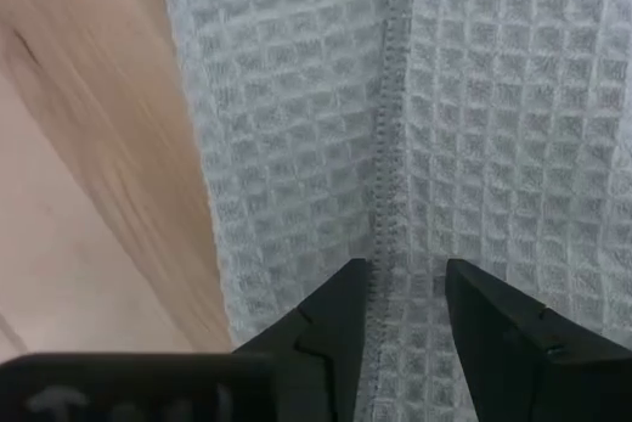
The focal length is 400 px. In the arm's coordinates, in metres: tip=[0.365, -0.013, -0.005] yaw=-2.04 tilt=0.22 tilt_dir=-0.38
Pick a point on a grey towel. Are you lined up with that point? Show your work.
Grey towel: pixel (466, 129)
Where the gripper would land: (405, 271)
Gap right in the picture ≈ 0.016 m
Gap up in the picture ≈ 0.039 m
Picture right, in the arm's axes = (cos(yaw), sin(yaw)) = (cos(-2.04), sin(-2.04)) = (-0.452, -0.892)
Picture up, in the arm's axes = (-sin(yaw), cos(yaw)) = (0.892, -0.452)
Move = gap right × picture right + gap up × picture up = 0.016 × (-0.452, -0.892) + 0.039 × (0.892, -0.452) = (0.028, -0.032) m
Target = tip + move = (0.365, -0.013) + (0.028, -0.032) = (0.393, -0.045) m
Distance to move = √(0.028² + (-0.032)²) = 0.043 m
Lined up (within 0.02 m)? 0.043 ≥ 0.02, so no
